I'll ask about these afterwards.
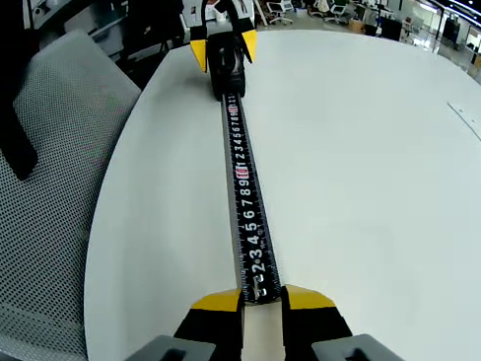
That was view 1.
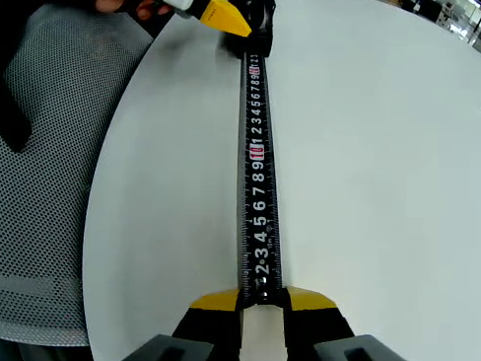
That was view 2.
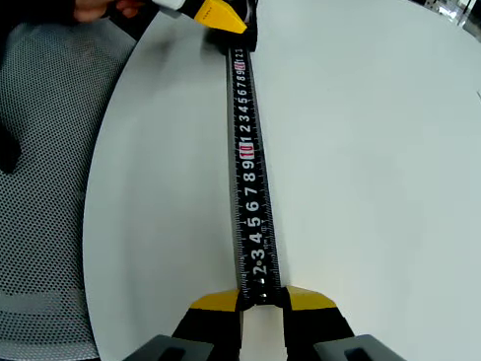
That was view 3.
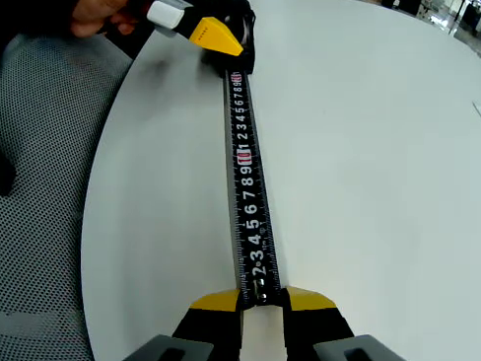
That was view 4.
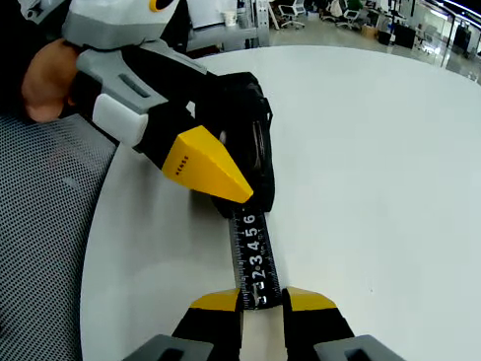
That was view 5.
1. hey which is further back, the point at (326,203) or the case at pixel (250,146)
The point at (326,203).
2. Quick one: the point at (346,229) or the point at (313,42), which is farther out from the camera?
The point at (313,42).
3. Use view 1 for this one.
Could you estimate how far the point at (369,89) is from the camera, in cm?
26.2 cm.
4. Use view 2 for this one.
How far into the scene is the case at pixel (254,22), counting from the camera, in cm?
17.5 cm.
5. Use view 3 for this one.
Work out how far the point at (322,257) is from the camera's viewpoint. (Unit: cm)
12.4 cm.
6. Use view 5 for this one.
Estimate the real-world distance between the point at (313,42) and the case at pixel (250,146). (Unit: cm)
334.1 cm.
